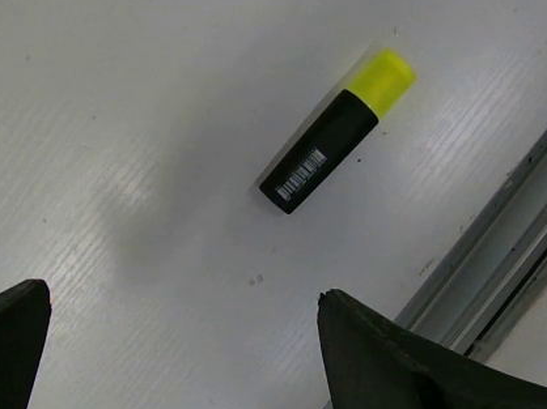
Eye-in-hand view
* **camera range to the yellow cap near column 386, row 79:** 28.2 centimeters
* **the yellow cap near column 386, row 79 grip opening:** 3.2 centimeters
